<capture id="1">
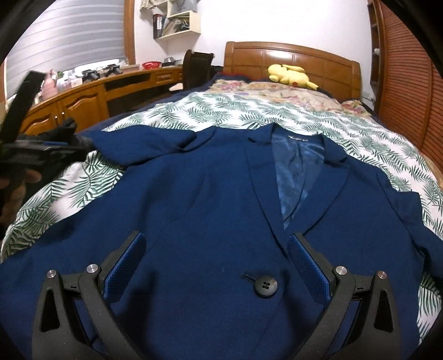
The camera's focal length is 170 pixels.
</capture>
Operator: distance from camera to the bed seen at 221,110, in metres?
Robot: 0.561
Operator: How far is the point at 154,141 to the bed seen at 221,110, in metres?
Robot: 0.331
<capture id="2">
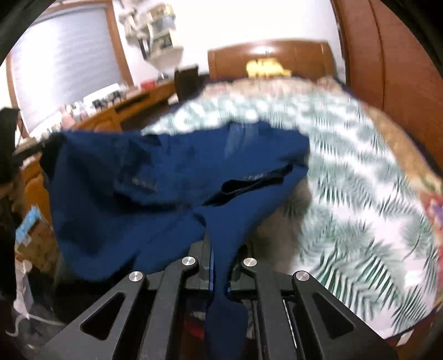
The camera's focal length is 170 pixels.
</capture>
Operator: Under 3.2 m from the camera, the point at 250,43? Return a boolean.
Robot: true
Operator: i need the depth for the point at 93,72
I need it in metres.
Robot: 1.220
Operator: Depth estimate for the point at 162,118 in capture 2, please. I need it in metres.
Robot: 1.012
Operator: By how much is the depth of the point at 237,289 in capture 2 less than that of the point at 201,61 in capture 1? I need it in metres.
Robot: 1.037
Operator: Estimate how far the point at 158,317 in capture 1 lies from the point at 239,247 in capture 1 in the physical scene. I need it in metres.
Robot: 0.097
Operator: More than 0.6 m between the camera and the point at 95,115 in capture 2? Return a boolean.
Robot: true
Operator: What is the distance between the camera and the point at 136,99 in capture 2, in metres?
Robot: 1.454
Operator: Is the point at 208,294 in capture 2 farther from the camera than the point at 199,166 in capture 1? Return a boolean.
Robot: false
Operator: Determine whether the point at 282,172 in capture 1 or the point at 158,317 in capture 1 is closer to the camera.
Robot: point at 158,317 in capture 1
